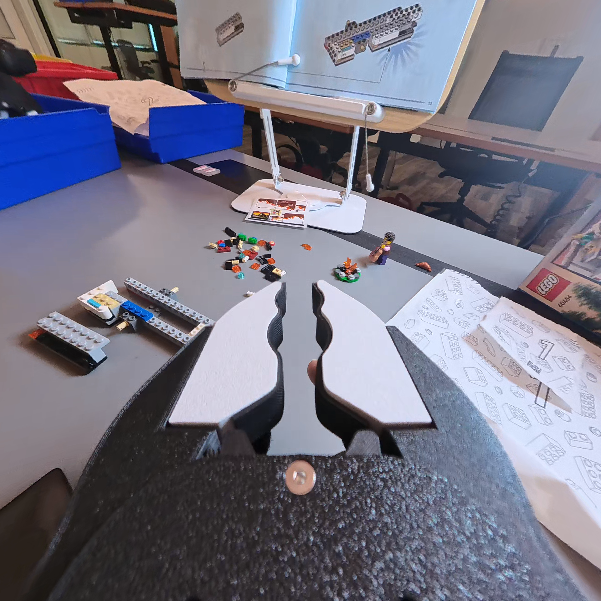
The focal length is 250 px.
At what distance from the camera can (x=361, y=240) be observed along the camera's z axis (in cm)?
38.8

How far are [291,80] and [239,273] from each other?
10.09 inches

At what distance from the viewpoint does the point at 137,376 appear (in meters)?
0.20

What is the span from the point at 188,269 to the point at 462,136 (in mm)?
1477

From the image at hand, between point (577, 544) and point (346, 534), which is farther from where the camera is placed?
point (577, 544)

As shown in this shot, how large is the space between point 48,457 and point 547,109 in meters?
2.65

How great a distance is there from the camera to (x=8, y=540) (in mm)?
120

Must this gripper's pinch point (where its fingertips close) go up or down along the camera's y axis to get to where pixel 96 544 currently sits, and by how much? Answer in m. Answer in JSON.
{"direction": "down", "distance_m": 0.048}

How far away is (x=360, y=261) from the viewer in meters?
0.35

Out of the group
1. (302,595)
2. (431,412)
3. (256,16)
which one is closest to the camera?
(302,595)

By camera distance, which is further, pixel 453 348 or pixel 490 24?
pixel 490 24

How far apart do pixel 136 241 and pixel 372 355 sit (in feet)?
1.19

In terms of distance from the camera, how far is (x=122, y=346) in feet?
0.71

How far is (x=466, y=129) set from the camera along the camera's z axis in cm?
136.9

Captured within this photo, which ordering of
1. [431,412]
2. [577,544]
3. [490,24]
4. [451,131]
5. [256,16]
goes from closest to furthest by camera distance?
1. [431,412]
2. [577,544]
3. [256,16]
4. [451,131]
5. [490,24]

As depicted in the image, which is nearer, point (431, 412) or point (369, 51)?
point (431, 412)

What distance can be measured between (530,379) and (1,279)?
52.5 centimetres

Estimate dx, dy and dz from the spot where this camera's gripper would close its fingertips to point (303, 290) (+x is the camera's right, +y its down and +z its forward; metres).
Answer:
(0.004, -0.004, 0.148)

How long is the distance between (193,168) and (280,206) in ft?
0.83

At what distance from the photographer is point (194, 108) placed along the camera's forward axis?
549 mm

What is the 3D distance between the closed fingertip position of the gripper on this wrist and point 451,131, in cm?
159.5

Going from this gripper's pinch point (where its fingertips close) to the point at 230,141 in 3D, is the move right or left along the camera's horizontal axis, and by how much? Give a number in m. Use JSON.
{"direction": "left", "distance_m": 0.189}

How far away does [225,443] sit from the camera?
0.06m

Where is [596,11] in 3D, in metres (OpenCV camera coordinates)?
(4.416, -4.308, 3.762)

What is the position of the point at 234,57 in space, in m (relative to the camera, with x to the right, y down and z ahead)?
(-0.086, -0.315, 0.327)

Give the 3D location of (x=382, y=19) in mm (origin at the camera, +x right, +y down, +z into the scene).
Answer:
(88, -301, 271)

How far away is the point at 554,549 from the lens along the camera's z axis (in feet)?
0.48
